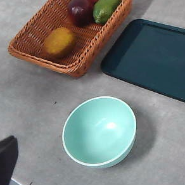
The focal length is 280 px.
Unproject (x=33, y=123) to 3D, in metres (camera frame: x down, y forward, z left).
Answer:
(0.060, 0.569, 0.113)

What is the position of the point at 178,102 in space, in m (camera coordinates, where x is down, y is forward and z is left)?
(0.019, 0.496, -0.153)

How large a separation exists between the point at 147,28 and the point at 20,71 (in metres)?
0.30

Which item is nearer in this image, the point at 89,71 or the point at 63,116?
the point at 63,116

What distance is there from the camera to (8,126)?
22.93 inches

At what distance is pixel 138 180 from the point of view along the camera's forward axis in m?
0.45

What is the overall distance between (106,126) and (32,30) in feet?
0.97

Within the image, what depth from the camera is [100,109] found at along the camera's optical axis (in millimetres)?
492

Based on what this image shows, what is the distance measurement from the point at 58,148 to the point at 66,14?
0.34 meters

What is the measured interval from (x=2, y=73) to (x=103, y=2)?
0.917ft

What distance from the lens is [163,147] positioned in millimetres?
461

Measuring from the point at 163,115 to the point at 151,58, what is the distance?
13.1 cm

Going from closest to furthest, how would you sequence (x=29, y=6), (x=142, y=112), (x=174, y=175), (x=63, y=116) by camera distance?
(x=174, y=175), (x=142, y=112), (x=63, y=116), (x=29, y=6)

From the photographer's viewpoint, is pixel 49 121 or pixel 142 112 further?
pixel 49 121

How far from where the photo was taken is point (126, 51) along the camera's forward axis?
596 mm

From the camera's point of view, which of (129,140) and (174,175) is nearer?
(174,175)

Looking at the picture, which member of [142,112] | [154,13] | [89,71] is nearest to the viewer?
[142,112]

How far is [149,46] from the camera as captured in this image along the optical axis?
58.4cm

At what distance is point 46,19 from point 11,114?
0.763 ft

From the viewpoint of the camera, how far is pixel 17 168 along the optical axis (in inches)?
20.61

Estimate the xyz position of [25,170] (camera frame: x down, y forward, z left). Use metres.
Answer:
(0.134, 0.517, 0.113)

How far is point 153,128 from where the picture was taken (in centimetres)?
48.5

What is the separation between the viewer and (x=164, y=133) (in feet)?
1.55
